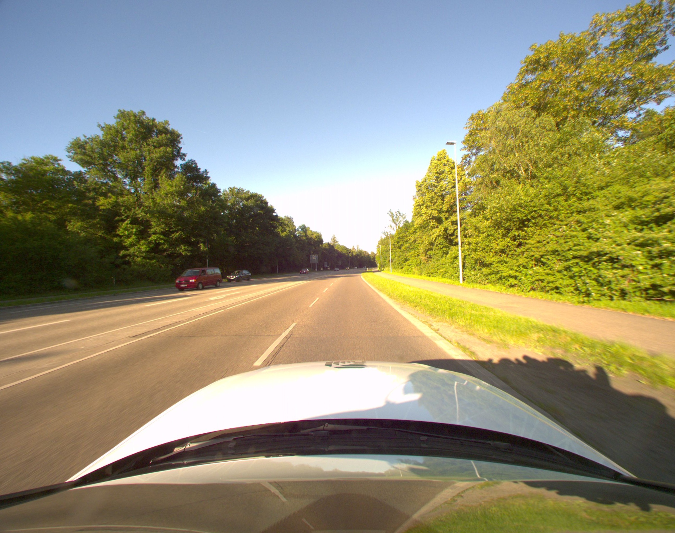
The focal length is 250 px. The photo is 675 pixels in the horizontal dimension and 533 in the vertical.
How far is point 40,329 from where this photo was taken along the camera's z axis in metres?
6.78

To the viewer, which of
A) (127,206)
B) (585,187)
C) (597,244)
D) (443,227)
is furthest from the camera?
(127,206)

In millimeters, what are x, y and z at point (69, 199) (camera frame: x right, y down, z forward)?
(-30756, -7282, 28471)

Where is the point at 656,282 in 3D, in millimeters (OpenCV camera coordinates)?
(8197, 444, 6595)

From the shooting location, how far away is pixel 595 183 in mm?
10502

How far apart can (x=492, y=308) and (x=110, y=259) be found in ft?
113

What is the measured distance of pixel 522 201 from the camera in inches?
463

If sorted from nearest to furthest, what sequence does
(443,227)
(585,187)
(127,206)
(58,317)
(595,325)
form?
1. (595,325)
2. (58,317)
3. (585,187)
4. (443,227)
5. (127,206)

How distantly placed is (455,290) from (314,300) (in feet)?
27.8

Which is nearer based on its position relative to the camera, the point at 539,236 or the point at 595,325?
the point at 595,325

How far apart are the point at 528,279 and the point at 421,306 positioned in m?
5.60

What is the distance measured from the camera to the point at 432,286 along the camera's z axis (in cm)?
1823

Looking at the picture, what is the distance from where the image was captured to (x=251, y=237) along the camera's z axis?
4737 cm

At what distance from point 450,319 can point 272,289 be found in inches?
566

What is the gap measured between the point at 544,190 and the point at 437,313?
8.86 m

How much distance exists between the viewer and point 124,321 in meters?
7.69

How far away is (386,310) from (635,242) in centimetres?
734

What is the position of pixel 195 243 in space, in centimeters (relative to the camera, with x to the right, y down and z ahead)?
(-2246, -327, 3873)

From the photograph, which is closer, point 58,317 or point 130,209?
point 58,317

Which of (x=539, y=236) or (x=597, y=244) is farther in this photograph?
(x=539, y=236)

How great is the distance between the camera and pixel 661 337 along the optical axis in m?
4.81

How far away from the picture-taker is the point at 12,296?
1846 centimetres

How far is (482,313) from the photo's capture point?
7.53 metres
